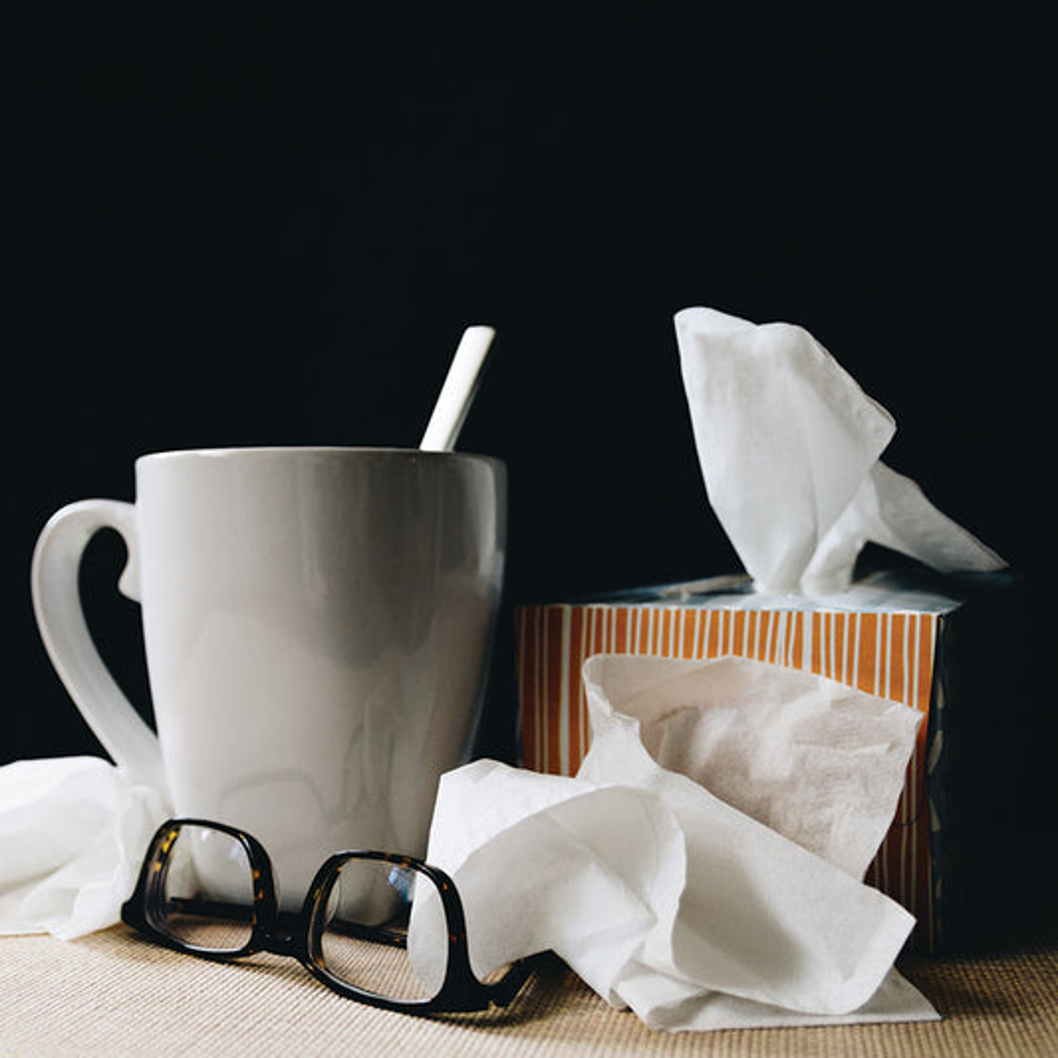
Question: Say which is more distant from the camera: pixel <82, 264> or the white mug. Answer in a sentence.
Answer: That would be pixel <82, 264>.

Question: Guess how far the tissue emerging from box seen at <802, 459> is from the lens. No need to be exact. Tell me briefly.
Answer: 514 millimetres, roughly.

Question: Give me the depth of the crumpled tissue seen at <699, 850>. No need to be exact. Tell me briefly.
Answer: 466 millimetres or so.

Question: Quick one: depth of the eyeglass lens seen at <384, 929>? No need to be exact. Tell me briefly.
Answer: Approximately 508 millimetres.

